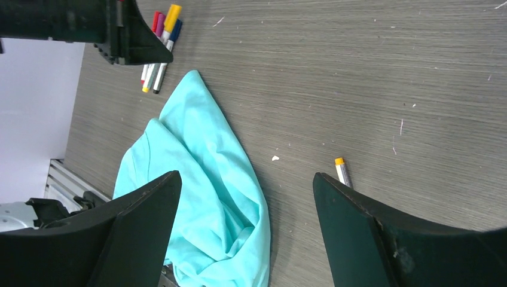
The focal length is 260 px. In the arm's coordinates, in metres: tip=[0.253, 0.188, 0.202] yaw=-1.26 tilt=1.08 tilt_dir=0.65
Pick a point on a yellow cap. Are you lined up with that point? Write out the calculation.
Yellow cap: at (173, 14)
Going straight down, the gripper lands at: (331, 176)
Error right in the image ~ -0.243 m
Error up in the image ~ 0.270 m
Image right, in the arm's axes = (cos(yaw), sin(yaw)) = (cos(-1.26), sin(-1.26)) = (0.306, -0.952)
Image up, in the arm's axes = (-sin(yaw), cos(yaw)) = (0.952, 0.306)
Move = error right * image right + error up * image up = -0.243 * (0.306, -0.952) + 0.270 * (0.952, 0.306) = (0.183, 0.314) m
New position = tip + move = (0.253, 0.188) + (0.183, 0.314) = (0.436, 0.502) m
Distance to move = sqrt(0.183**2 + 0.314**2) = 0.363 m
Lined up (within 0.02 m)? 0.363 >= 0.02, so no
